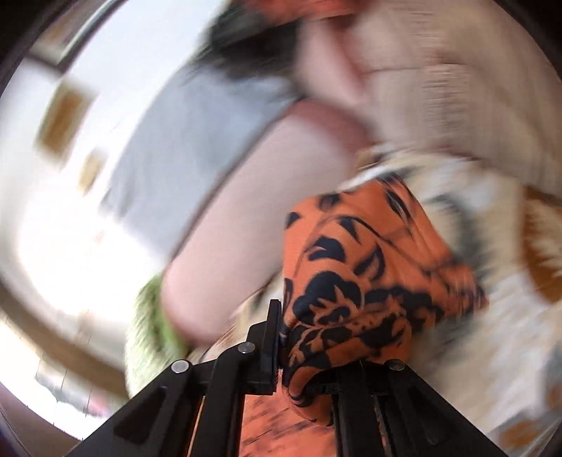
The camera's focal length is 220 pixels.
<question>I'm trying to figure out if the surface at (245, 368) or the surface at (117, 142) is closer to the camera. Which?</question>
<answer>surface at (245, 368)</answer>
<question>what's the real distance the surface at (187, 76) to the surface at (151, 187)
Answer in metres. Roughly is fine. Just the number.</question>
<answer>0.33</answer>
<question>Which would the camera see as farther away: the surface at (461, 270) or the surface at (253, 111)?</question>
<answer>surface at (253, 111)</answer>
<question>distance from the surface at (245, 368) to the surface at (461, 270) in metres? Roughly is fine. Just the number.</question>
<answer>0.13</answer>
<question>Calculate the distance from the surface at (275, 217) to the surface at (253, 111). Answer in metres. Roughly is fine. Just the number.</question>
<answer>0.28</answer>
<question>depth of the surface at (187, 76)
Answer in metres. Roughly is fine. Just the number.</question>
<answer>0.41</answer>
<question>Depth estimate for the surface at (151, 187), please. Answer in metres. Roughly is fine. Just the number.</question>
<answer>0.52</answer>
